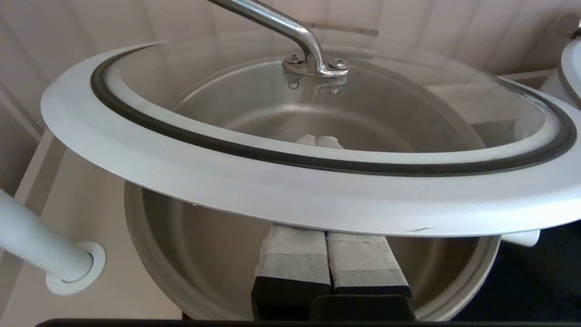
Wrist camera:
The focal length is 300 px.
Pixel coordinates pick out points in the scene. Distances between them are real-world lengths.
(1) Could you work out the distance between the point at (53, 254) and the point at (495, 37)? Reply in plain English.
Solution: Around 24.7 inches.
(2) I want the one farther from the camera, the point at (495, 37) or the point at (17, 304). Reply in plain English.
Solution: The point at (495, 37) is farther.
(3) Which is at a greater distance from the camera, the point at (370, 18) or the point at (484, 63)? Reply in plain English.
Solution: The point at (484, 63) is deeper.
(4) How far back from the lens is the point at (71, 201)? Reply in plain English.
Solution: I'd estimate 14.7 inches.
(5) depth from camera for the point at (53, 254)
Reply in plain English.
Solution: It's roughly 10.9 inches from the lens.
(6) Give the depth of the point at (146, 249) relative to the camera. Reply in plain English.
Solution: It's 8.4 inches away.
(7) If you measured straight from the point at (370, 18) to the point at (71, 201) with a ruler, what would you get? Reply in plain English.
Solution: My estimate is 17.8 inches.
